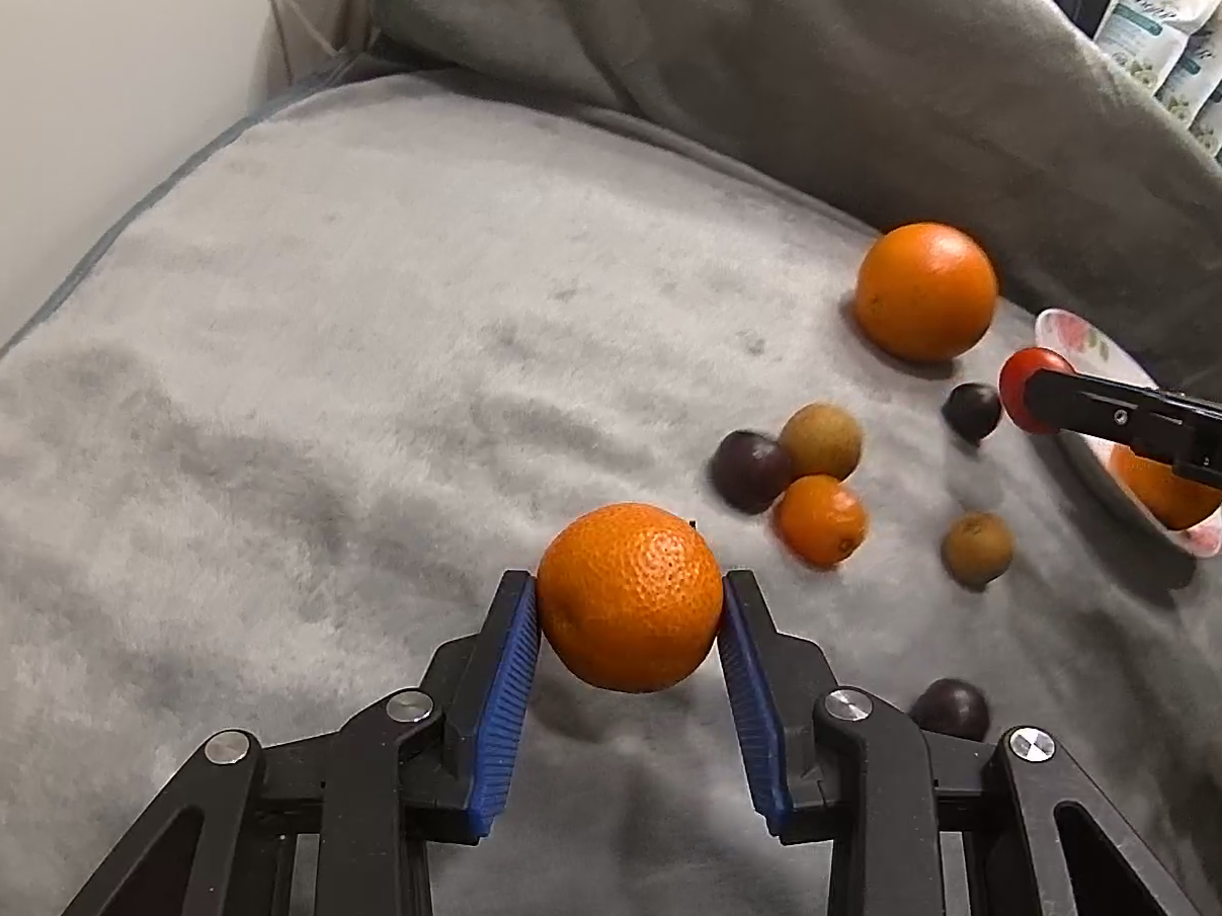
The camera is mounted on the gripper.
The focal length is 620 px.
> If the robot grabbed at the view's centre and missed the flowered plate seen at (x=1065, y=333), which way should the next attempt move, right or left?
Right
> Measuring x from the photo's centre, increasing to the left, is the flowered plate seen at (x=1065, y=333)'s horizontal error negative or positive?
Negative
